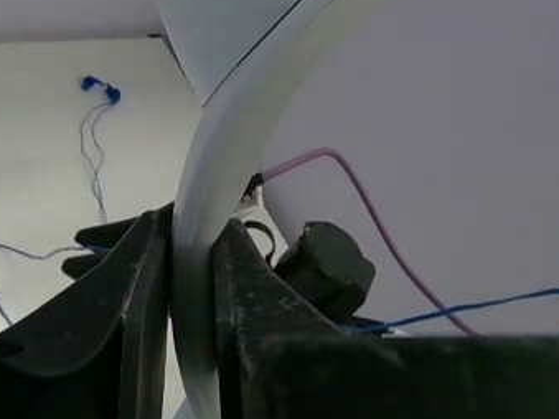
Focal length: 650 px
* **depth at the white headband seen at (230, 106):** 116 millimetres
* **depth at pixel (378, 244):** 968 millimetres
* **depth at pixel (498, 96):** 822 millimetres
* **depth at pixel (30, 56):** 847 millimetres
* **depth at pixel (86, 373):** 61 millimetres
* **depth at pixel (23, 23):** 821 millimetres
* **sensor-to-pixel (98, 238) distance:** 594 millimetres
